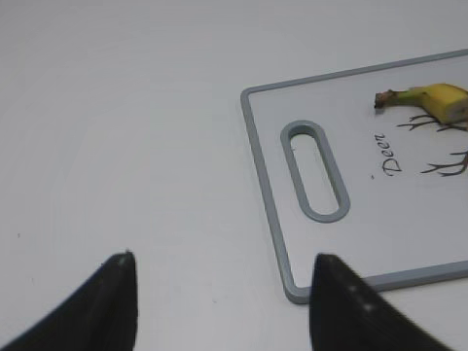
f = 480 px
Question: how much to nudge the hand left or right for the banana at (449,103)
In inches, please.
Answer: Maybe 8 inches to the right.

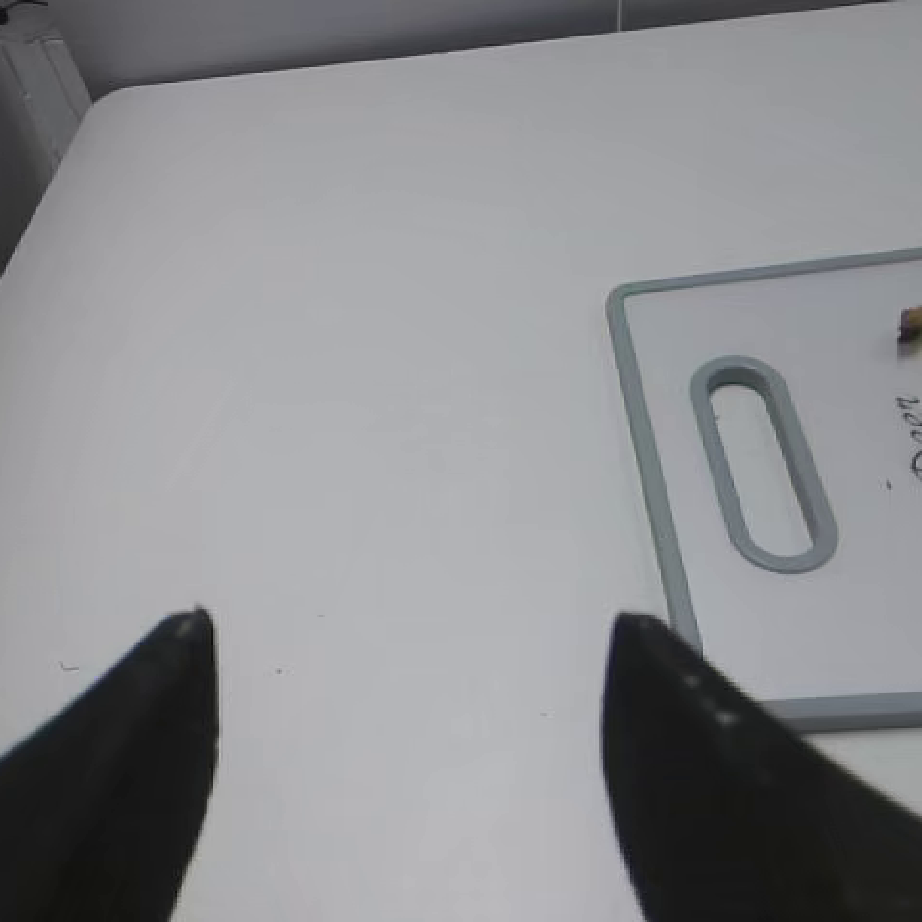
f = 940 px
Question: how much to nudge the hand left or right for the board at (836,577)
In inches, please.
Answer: Maybe 6 inches to the right.

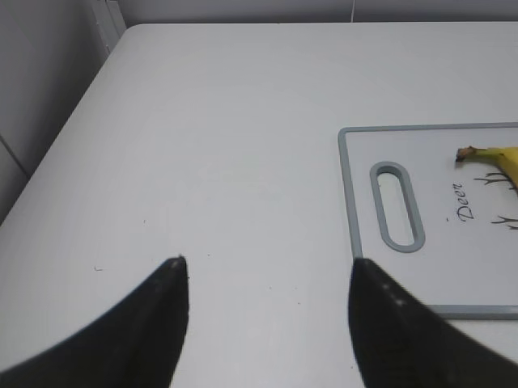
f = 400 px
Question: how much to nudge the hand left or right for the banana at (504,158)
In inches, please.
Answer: Maybe 10 inches to the right.

